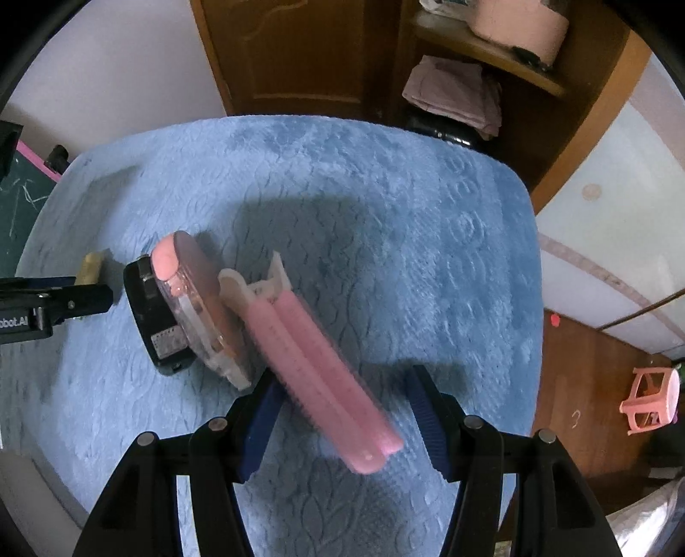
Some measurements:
Query: Roughly how far is the surface at [270, 236] from the surface at [360, 205] in the actual scene? Reply in plain English.
Result: The 3D distance between the surface at [270, 236] and the surface at [360, 205] comes to 0.052 m.
Query: Roughly how far is the surface at [439, 401] from the surface at [308, 215] in the actual scene? Reply in plain English.
Result: The 3D distance between the surface at [439, 401] and the surface at [308, 215] comes to 0.111 m.
Query: Roughly how far is the surface at [434, 174] from the surface at [286, 354] in the actual scene? Reply in plain English.
Result: The 3D distance between the surface at [434, 174] and the surface at [286, 354] comes to 0.137 m.
Query: Are the camera and the surface at [409, 384] separated by more than 0.068 m?
Result: yes
Query: From the camera, how far is the surface at [286, 354]? Reply in plain English.
Result: Relative to the camera, the surface at [286, 354] sits at a depth of 0.095 m.
Query: does the surface at [439, 401] sit further than 0.05 m away from the lens
Result: yes
